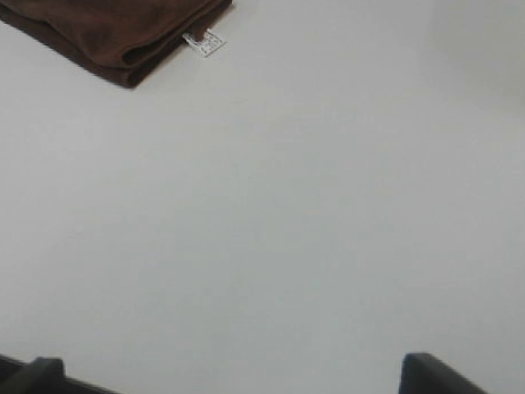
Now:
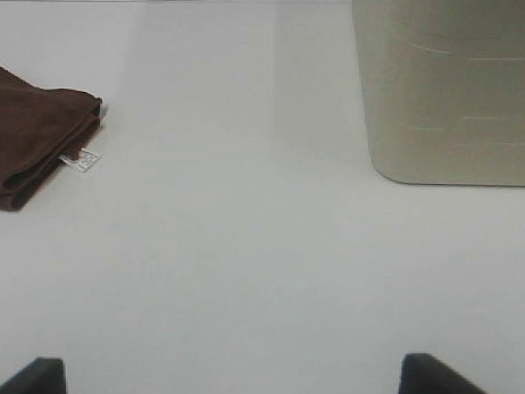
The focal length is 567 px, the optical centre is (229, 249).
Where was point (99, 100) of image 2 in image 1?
out of view
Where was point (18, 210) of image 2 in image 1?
[133, 89]
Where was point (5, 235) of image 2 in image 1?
[115, 114]
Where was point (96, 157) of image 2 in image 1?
[220, 41]
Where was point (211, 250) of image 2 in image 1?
[328, 175]
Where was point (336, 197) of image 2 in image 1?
[486, 139]
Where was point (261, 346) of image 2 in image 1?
[362, 294]
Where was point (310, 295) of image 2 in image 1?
[428, 250]
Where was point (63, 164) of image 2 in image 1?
[185, 43]
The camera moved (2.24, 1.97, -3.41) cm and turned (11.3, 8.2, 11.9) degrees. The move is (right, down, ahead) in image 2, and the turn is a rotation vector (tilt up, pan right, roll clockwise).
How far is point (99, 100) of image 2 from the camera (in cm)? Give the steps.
Match in image 1: out of view, so can't triangulate
Estimated depth: about 55.5 cm
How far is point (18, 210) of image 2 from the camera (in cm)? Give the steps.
Match in image 1: (133, 89)
Lens distortion: small
With the camera's turn undone = (133, 89) rotated by (-11.3, -8.2, -11.9) degrees = (32, 232)
Shift in y = 232 - 210 = 22 px
Pixels from centre = 232 - 249 = -17 px
Depth = (focal length * move down - pixels from centre * move ahead) / shift = (567 * 1.97 - (-17) * (-3.41)) / 22 = (1116.99 - 57.97) / 22 = 1059.02 / 22 = 48.1 cm
